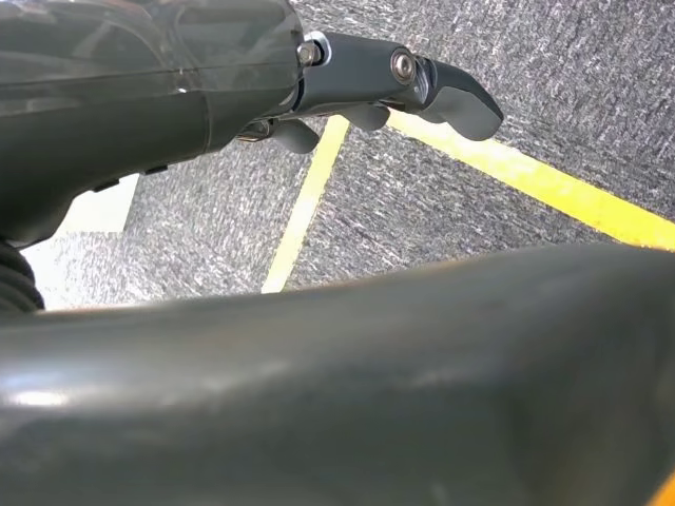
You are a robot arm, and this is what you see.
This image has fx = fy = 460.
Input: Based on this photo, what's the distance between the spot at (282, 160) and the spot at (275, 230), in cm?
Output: 13.1 cm.
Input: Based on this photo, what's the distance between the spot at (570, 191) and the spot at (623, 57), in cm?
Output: 16.9 cm.
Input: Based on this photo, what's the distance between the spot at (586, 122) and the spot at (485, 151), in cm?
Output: 13.0 cm.
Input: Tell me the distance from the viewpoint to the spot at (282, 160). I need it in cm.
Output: 86.5 cm.
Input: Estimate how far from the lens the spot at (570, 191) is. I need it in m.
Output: 0.568 m.
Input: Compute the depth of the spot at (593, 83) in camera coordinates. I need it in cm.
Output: 55.1 cm.
